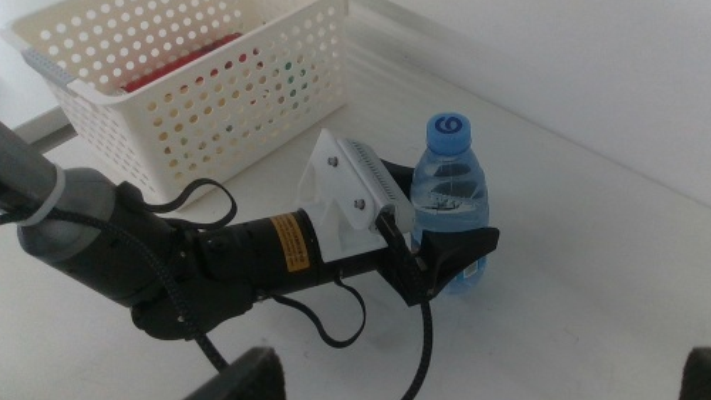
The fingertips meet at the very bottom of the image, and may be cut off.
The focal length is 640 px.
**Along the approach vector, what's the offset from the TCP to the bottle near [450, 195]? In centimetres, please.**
Around 35.0 centimetres

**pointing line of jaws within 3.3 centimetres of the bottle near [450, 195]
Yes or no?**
No

